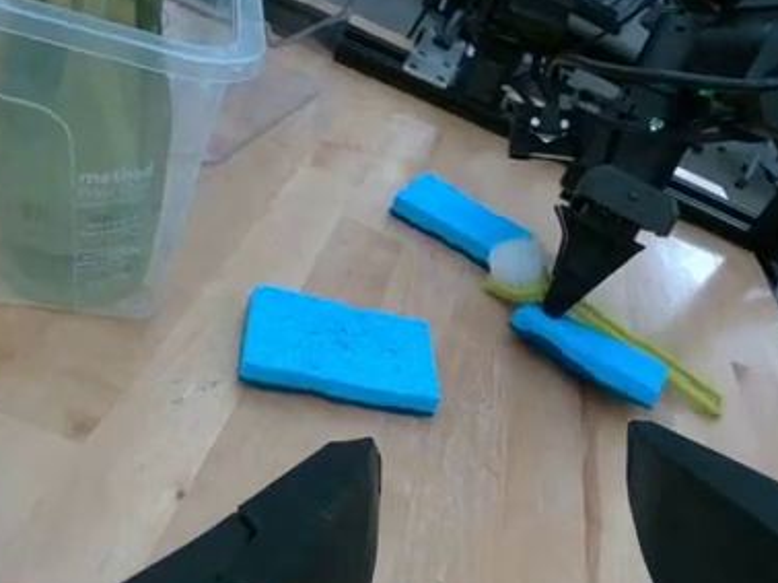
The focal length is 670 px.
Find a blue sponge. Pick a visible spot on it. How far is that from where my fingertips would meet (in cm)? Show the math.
Where the fingertips would meet: pixel (497, 446), depth ≈ 11.0 cm
Blue sponge: pixel (344, 353), depth ≈ 35.4 cm
Forward = object depth - fingertip depth = 35.4 - 11.0 = 24.4 cm
Right of the fingertips ≈ -5.8 cm
Down from the fingertips ≈ -0.7 cm
Total distance = sqrt(forward^2 + right^2 + down^2) = sqrt(24.4^2 + (-5.8)^2 + (-0.7)^2) = 25.1 cm
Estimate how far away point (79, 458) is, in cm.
26.9
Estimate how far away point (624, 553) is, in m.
0.34
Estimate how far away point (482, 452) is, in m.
0.36
